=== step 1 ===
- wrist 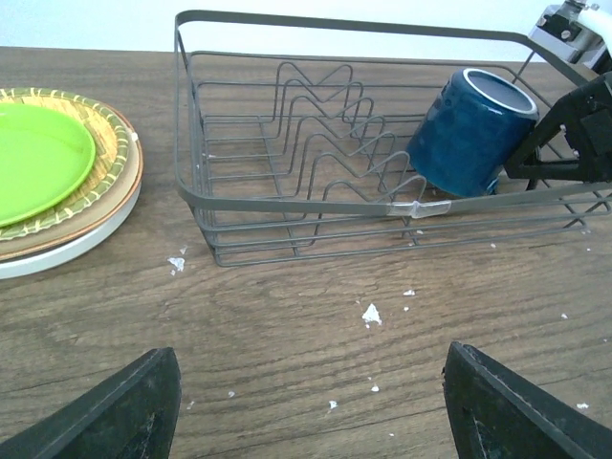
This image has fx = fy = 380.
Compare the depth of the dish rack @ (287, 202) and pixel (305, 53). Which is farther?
Pixel (305, 53)

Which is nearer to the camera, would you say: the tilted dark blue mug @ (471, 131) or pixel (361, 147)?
The tilted dark blue mug @ (471, 131)

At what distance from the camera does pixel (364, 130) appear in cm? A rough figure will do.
43 cm

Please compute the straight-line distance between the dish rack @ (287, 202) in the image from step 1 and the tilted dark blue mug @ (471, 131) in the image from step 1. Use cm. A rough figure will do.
18 cm

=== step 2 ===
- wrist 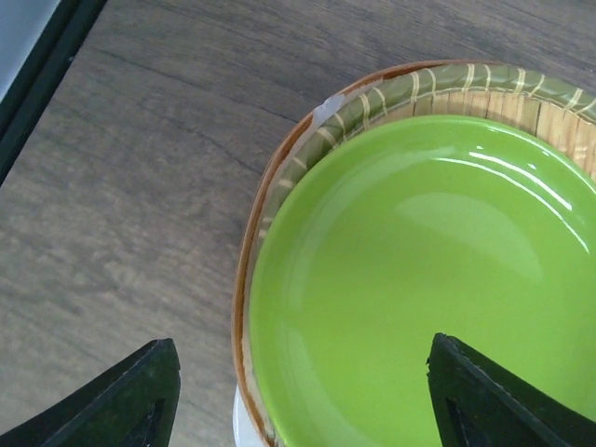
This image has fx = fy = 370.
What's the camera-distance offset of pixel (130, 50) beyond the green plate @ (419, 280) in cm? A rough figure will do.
5 cm

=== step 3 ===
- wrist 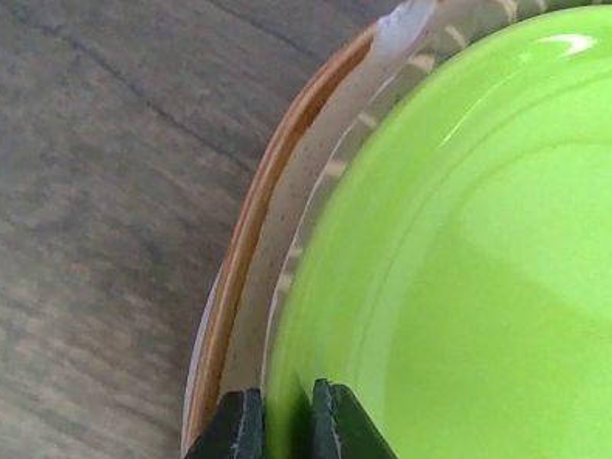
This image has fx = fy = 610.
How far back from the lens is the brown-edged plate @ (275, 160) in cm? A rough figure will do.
11 cm

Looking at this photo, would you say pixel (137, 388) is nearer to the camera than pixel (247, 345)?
No

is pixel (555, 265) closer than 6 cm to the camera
No

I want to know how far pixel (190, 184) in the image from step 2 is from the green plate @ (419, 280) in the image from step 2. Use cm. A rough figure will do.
12 cm

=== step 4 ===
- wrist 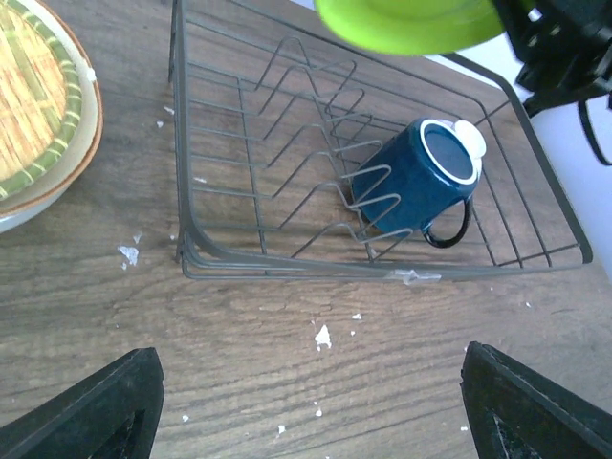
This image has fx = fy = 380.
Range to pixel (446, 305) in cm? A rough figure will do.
41 cm

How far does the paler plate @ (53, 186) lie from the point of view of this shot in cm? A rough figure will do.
22 cm

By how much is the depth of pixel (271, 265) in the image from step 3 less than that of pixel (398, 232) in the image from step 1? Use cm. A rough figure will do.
27 cm

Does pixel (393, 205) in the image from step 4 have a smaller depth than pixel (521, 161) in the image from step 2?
No

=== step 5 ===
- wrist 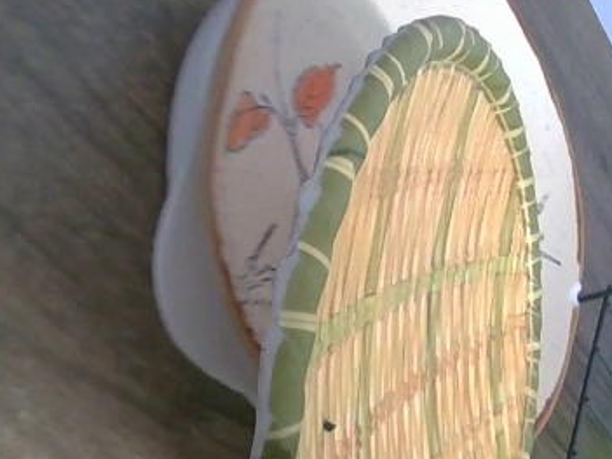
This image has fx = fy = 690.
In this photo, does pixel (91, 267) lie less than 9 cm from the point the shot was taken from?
No

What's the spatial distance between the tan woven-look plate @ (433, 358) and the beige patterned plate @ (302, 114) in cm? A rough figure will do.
8 cm

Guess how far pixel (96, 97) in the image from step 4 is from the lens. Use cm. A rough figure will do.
25 cm

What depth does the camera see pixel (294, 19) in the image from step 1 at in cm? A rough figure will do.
38 cm

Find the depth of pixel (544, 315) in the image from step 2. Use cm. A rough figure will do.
15 cm

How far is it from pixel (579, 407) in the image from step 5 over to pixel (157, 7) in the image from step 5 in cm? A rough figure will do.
29 cm

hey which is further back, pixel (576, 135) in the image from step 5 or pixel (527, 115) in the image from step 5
Pixel (576, 135) in the image from step 5

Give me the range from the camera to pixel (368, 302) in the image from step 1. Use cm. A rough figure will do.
31 cm

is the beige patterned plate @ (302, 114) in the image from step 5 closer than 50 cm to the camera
Yes

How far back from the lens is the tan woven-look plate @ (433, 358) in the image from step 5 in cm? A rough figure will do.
19 cm

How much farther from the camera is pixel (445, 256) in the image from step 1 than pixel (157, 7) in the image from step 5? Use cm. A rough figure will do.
14 cm

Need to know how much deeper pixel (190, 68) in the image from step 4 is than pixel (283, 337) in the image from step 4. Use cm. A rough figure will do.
7 cm

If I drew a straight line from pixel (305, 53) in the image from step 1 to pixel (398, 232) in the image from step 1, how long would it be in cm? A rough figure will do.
36 cm

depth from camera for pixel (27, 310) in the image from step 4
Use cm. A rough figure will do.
22 cm

